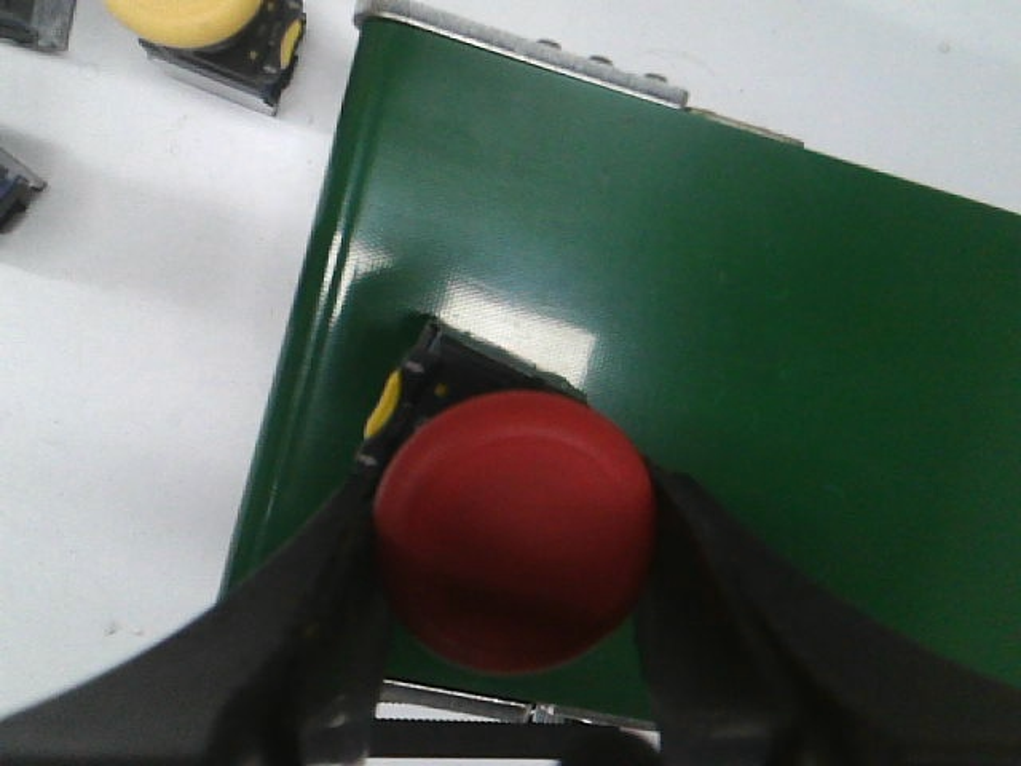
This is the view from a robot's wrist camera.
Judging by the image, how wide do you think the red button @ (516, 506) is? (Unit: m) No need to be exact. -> The red button @ (516, 506): about 0.04m.
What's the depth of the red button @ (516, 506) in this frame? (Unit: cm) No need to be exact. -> I'd say 11cm.
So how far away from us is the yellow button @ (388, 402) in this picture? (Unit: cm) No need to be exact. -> Looks like 14cm.
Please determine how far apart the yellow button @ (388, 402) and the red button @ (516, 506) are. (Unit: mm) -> Around 43mm, point to point.
